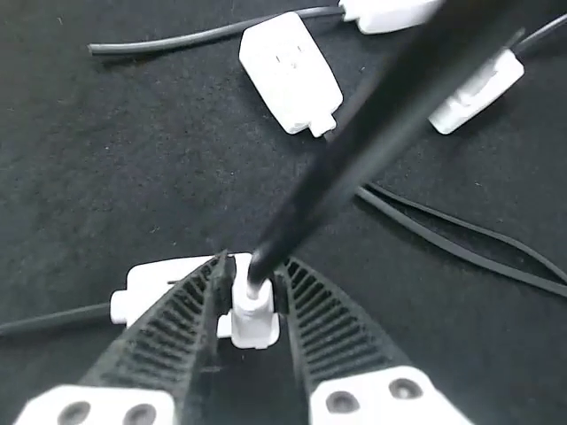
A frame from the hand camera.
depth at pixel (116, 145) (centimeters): 18.6
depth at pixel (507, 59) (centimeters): 18.4
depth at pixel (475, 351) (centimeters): 17.1
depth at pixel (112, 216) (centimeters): 17.6
